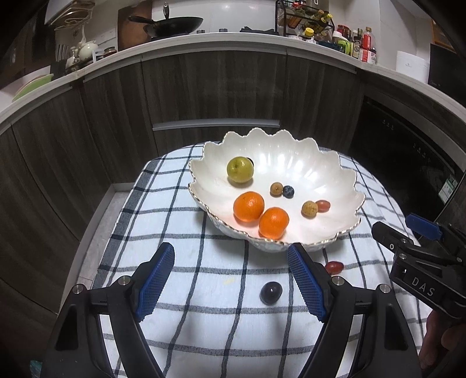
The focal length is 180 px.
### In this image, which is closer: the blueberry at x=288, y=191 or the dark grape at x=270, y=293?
That's the dark grape.

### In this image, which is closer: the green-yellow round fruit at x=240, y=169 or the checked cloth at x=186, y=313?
That's the checked cloth.

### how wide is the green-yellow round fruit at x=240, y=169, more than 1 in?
yes

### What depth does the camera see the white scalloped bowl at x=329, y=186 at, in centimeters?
About 30.2 cm.

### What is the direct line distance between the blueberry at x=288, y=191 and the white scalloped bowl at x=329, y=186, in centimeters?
It's about 8.9 cm.

